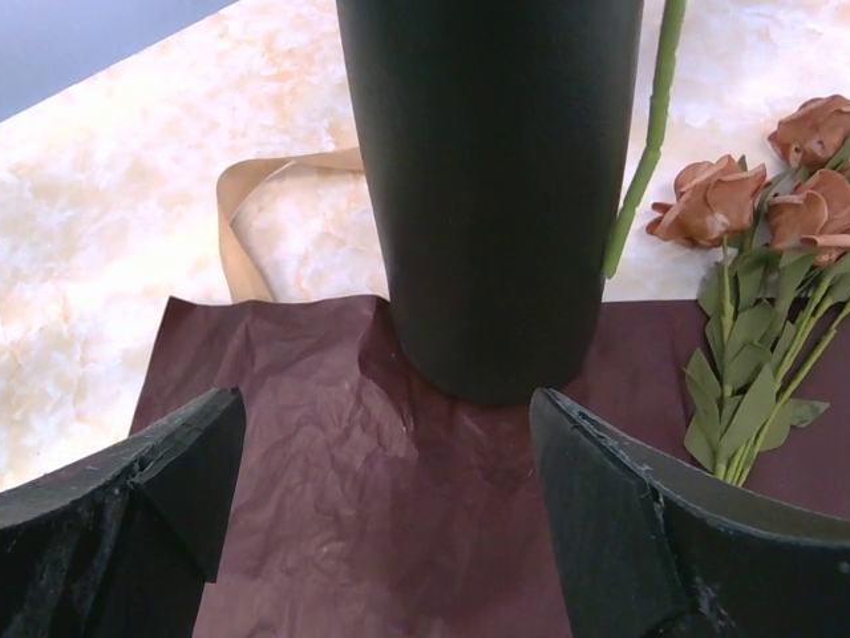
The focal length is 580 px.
Prompt: If the slim black vase at (490, 83) stays put and the tan ribbon at (243, 178) is nudged so they separate, which way is the tan ribbon at (243, 178) nudged, left or right, as the camera sees it? Format: JSON
Response: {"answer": "left"}

Prompt: In a per-half count of items, which half's total, right or left, does the tan ribbon at (243, 178) not add to? Format: JSON
Response: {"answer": "right"}

Prompt: For the tan ribbon at (243, 178) and the slim black vase at (490, 83) to be equally far from the camera by moving only the tan ribbon at (243, 178), should the tan ribbon at (243, 178) go toward the camera or away from the camera? Format: JSON
Response: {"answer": "toward the camera"}

